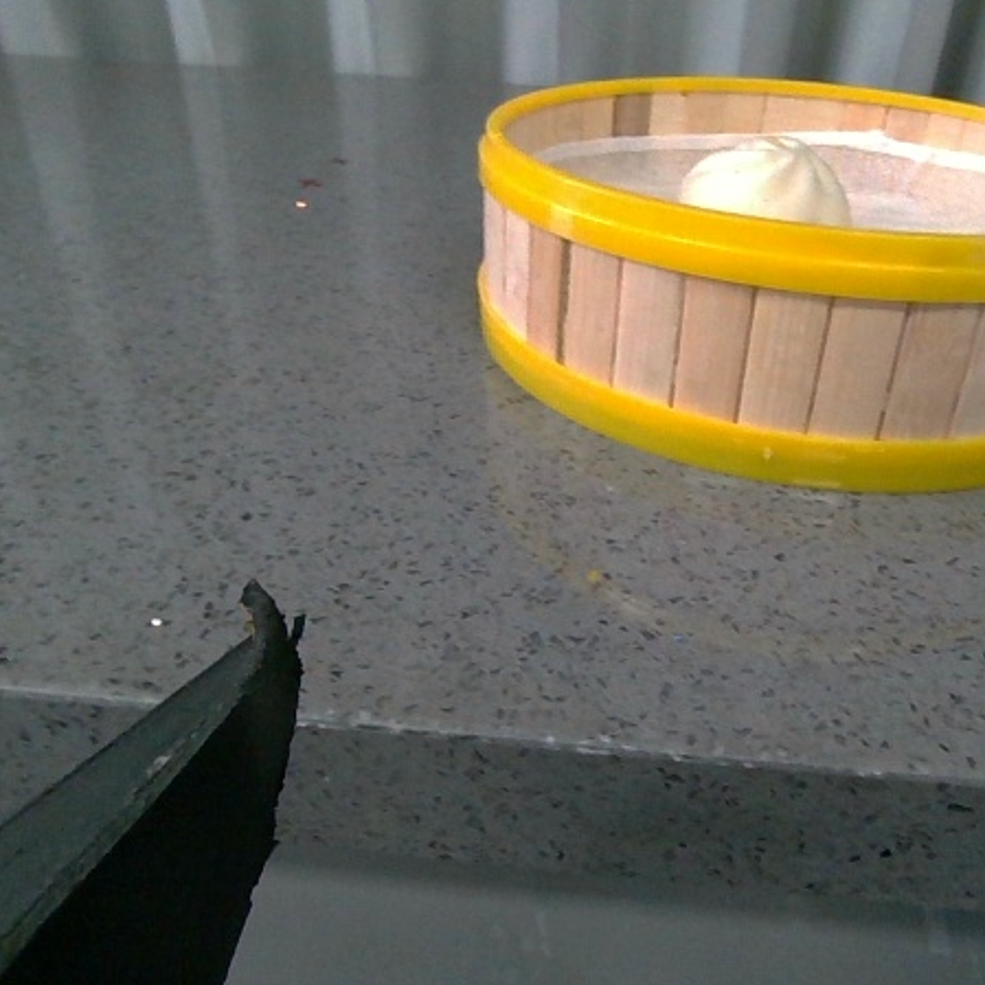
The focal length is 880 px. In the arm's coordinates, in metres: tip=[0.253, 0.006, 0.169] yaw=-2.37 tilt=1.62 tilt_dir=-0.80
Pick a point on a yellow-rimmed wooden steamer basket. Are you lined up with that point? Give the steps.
Yellow-rimmed wooden steamer basket: pixel (856, 358)
Spot straight below the gripper: (627, 950)
Offset right in the picture ≈ 0.059 m
Offset up in the picture ≈ 0.118 m
Picture right, in the arm's axes = (cos(yaw), sin(yaw)) = (cos(-2.37), sin(-2.37)) = (-0.717, -0.697)
Picture up, in the arm's axes = (-sin(yaw), cos(yaw)) = (0.697, -0.717)
Move = offset right · picture right + offset up · picture up = 0.059 · (-0.717, -0.697) + 0.118 · (0.697, -0.717) = (0.040, -0.126) m
Target = tip + move = (0.253, 0.006) + (0.040, -0.126) = (0.293, -0.120) m
Length of the move = √(0.040² + (-0.126)²) = 0.132 m
Lined up (within 0.02 m)? 0.132 ≥ 0.02, so no
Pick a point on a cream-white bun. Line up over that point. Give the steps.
Cream-white bun: pixel (775, 178)
Spot straight below the gripper: (627, 950)
Offset right in the picture ≈ 0.053 m
Offset up in the picture ≈ 0.201 m
Picture right, in the arm's axes = (cos(yaw), sin(yaw)) = (cos(-2.37), sin(-2.37)) = (-0.717, -0.697)
Picture up, in the arm's axes = (-sin(yaw), cos(yaw)) = (0.697, -0.717)
Move = offset right · picture right + offset up · picture up = 0.053 · (-0.717, -0.697) + 0.201 · (0.697, -0.717) = (0.102, -0.181) m
Target = tip + move = (0.253, 0.006) + (0.102, -0.181) = (0.355, -0.175) m
Length of the move = √(0.102² + (-0.181)²) = 0.208 m
Lined up to begin with (within 0.02 m)? 0.208 ≥ 0.02, so no
